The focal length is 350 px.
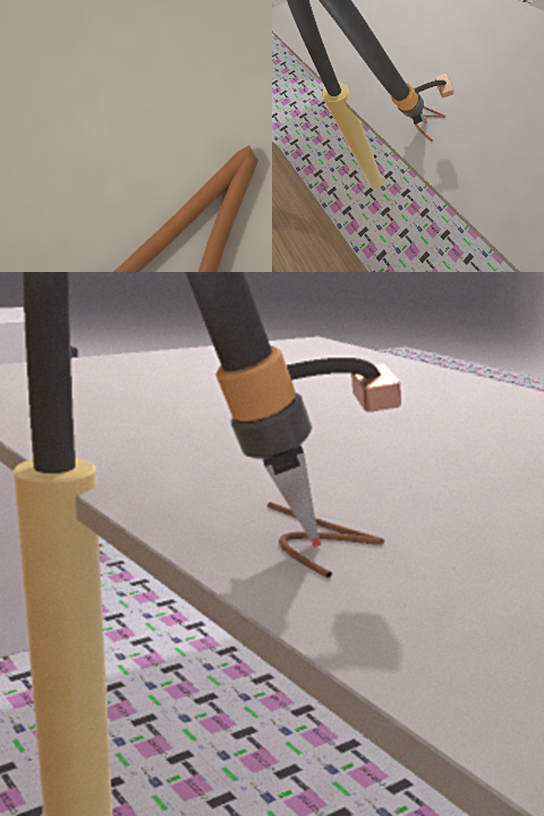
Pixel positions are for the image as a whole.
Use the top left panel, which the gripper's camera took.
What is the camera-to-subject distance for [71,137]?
0.535 feet

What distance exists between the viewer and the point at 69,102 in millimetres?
166

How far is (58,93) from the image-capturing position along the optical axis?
0.555ft

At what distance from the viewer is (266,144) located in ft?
0.437

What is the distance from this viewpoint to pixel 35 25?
0.589 feet
